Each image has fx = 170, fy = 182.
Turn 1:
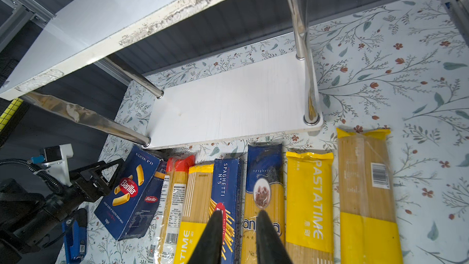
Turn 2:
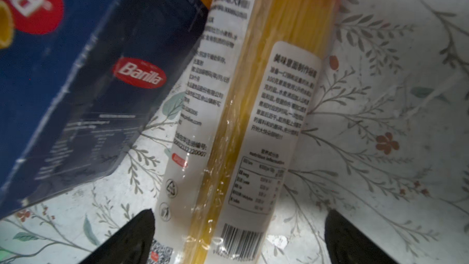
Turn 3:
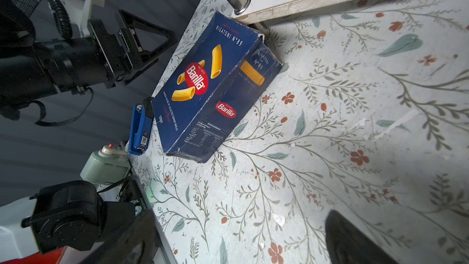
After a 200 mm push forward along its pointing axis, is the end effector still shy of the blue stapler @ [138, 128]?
Yes.
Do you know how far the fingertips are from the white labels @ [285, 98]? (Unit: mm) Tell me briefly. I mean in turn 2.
Close to 68 mm.
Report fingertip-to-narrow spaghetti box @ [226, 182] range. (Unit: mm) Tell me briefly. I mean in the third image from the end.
That's about 312 mm.
